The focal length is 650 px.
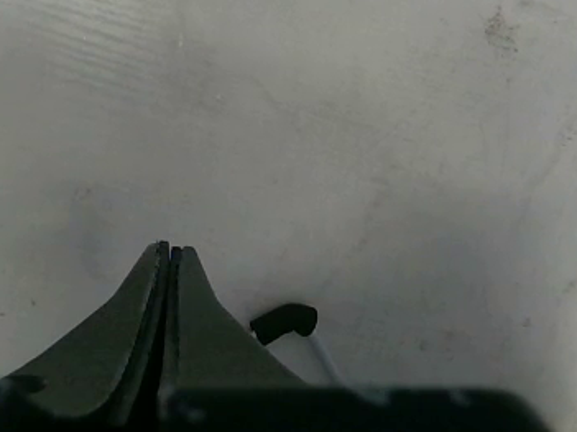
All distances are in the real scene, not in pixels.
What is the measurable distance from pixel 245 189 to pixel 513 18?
0.417 feet

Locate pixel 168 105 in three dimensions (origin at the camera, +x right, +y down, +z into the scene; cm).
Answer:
(-4.1, -3.8, 21.6)

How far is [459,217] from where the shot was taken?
0.278 meters

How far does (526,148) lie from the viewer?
28.3 centimetres

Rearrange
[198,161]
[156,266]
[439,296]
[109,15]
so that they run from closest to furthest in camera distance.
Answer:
[156,266] → [109,15] → [198,161] → [439,296]

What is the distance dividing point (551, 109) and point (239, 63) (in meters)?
0.140

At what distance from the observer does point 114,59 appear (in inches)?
8.05

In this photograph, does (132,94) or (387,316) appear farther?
(387,316)

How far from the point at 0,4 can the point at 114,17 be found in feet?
0.116

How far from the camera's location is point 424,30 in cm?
24.9

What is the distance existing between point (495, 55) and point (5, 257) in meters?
0.200

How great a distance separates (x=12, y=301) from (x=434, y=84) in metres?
0.176

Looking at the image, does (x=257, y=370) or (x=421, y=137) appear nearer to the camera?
(x=257, y=370)

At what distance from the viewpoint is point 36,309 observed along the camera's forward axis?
215 mm

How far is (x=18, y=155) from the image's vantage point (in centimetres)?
20.0

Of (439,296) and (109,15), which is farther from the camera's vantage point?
(439,296)

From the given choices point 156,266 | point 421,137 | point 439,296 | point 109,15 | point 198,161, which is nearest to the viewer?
point 156,266

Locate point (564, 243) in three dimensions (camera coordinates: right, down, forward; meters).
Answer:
(0.121, 0.012, 0.306)

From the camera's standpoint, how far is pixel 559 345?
1.053 feet

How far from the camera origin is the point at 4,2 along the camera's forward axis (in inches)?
7.33

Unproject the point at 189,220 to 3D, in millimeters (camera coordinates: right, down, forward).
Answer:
(-36, 2, 230)

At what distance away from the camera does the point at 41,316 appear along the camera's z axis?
0.216 metres

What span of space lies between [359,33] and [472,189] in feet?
0.274
